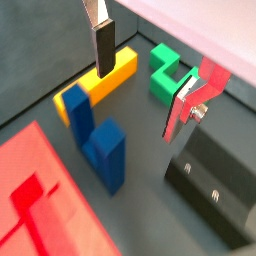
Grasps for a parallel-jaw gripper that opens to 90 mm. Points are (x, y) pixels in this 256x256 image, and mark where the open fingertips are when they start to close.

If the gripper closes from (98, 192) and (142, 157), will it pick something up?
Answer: No

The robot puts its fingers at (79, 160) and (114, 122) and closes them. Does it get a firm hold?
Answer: Yes

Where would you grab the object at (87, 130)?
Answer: [[61, 139], [106, 109]]

